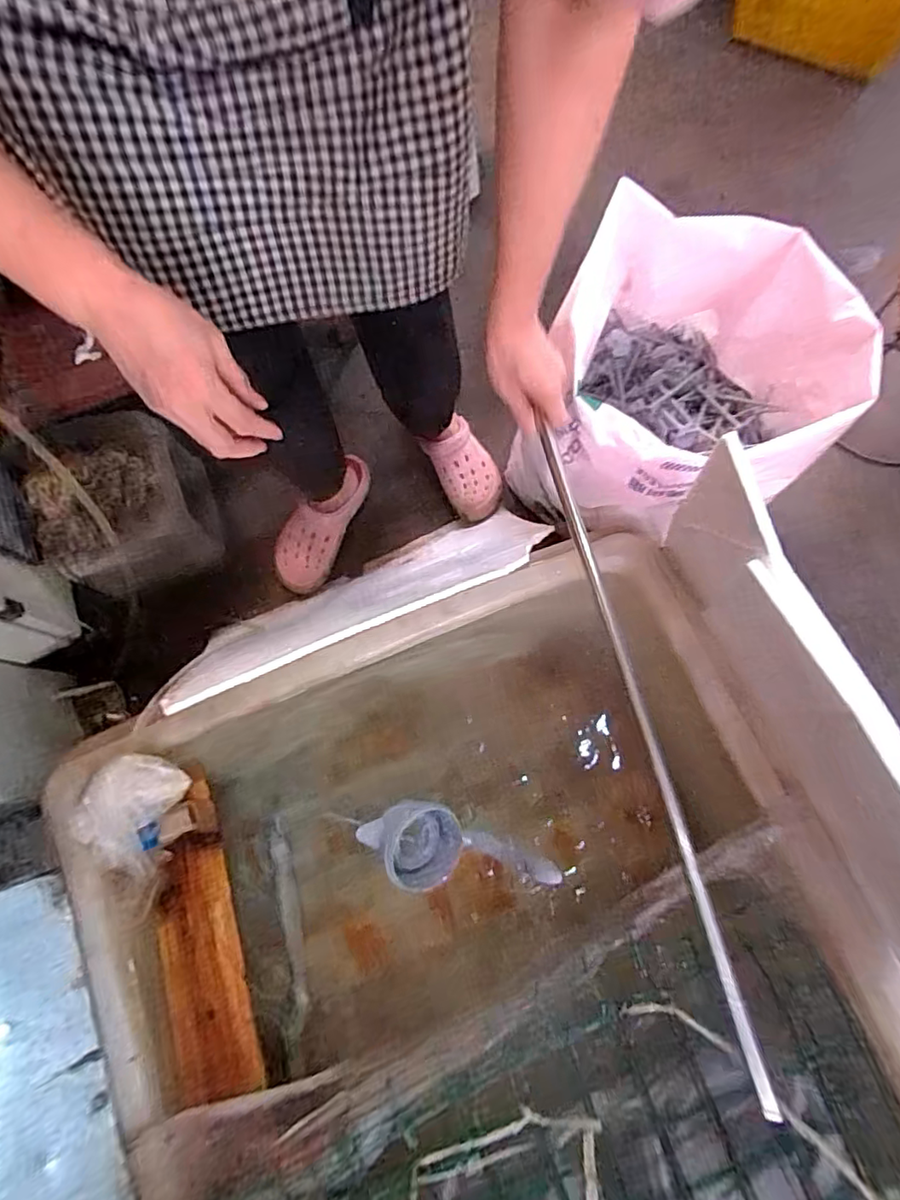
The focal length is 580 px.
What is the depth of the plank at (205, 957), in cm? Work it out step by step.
Opposite edges: (189, 769), (249, 1093)
Actual size: about 37.6 cm
Size in the image = sqrt((249 - 189)^2 + (1093 - 769)^2) = 330 px
Depth = focal length * actual size / size in the image = 580 * 37.6 / 330 = 66.1 cm
